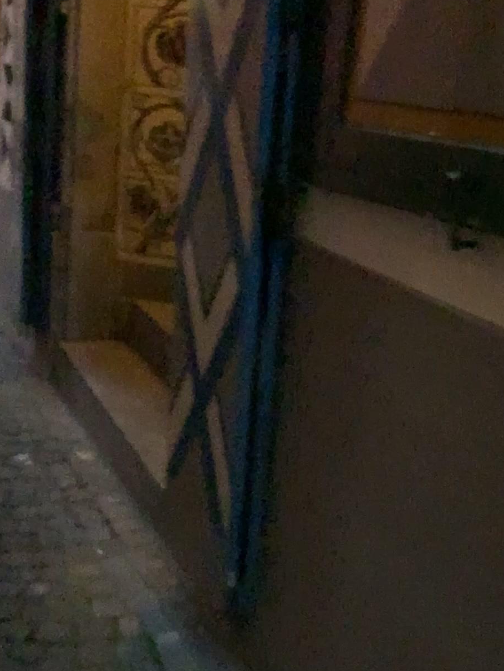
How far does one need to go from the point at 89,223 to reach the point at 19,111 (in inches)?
19.3

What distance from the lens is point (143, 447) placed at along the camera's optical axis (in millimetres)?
2653

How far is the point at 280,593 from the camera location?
1.84 m

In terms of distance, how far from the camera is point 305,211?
65.6 inches

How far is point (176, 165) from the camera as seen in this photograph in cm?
345

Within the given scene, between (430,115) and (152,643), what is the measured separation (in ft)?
4.52

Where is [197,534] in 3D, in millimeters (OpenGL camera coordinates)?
(-127, -466, -2073)

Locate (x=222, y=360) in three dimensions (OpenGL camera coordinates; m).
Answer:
(-0.06, -0.05, -1.81)

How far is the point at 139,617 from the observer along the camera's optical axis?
7.10 feet

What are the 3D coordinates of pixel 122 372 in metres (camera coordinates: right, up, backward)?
(-0.46, -0.13, -3.20)

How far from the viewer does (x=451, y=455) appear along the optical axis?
51.2 inches

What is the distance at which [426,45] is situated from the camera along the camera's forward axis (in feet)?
4.22

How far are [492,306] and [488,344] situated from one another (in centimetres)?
5

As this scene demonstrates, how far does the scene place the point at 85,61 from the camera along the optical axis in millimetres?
3319

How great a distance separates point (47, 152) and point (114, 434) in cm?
122

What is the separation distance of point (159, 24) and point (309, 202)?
78.8 inches

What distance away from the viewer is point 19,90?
3.40 meters
